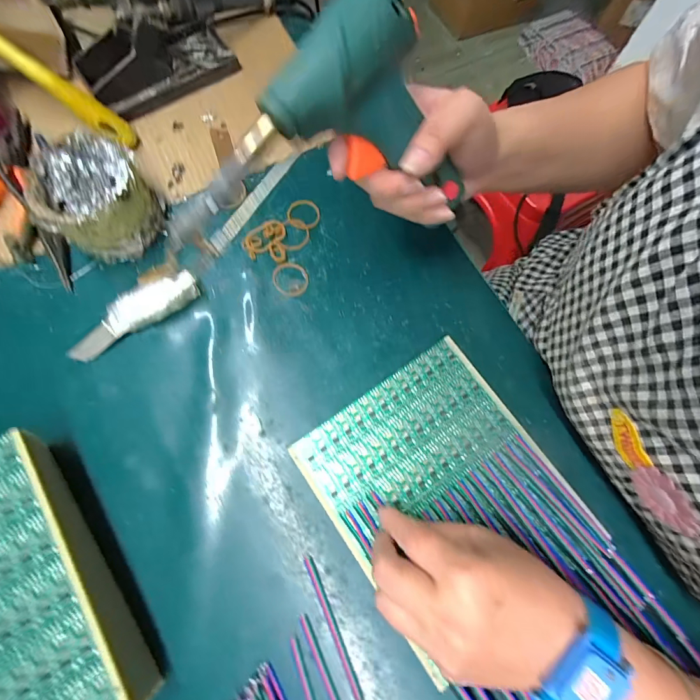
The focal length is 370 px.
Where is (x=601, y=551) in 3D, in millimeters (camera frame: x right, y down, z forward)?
(180, 144, 261)

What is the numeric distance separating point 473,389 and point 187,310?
255mm

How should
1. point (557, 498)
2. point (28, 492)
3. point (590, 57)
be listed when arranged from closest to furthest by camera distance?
point (28, 492) < point (557, 498) < point (590, 57)

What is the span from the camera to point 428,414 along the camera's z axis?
30.1 cm

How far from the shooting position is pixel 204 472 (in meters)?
0.29

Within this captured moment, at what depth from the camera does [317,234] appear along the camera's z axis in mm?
350

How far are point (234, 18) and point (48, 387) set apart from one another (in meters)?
0.43

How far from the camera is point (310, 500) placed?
28.4 cm

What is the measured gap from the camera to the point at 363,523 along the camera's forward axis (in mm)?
277

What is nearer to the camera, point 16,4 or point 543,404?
point 543,404

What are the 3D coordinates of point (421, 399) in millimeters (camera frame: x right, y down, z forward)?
(59, 41, 304)

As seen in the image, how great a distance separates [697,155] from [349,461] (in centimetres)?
27.8

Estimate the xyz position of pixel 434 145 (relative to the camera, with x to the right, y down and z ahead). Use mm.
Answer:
(52, -127, 226)

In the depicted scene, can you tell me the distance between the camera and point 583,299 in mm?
251

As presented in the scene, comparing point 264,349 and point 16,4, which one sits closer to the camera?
point 264,349

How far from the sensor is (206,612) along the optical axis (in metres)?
0.26

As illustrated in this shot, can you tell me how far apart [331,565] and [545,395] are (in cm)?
22.0

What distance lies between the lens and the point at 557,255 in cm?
41.2

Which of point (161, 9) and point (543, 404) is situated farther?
point (161, 9)

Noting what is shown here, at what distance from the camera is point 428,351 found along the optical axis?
1.034 ft

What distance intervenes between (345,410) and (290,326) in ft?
0.29

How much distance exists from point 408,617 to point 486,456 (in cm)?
13.5

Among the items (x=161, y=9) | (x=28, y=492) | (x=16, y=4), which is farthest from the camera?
(x=16, y=4)
